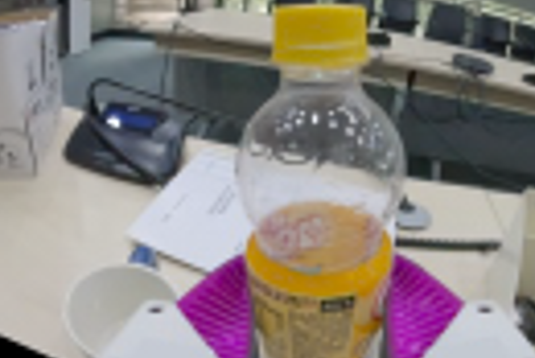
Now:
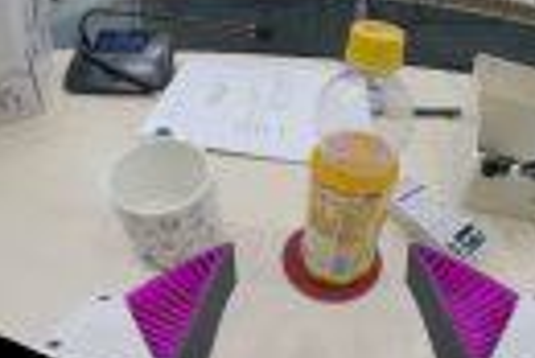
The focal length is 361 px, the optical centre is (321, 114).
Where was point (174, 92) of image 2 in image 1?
[176, 191]
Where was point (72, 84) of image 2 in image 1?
[71, 153]
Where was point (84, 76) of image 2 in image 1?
[85, 147]
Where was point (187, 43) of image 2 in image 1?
[217, 115]
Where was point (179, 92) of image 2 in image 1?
[180, 192]
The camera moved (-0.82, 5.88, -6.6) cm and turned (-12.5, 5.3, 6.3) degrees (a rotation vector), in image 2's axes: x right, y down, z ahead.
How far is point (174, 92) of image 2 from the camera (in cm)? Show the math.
In image 1: (176, 191)
Lens distortion: too large to triangulate
Estimated depth ≈ 49.4 cm
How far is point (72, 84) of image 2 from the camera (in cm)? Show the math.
In image 1: (71, 153)
Lens distortion: too large to triangulate
Estimated depth ≈ 49.0 cm
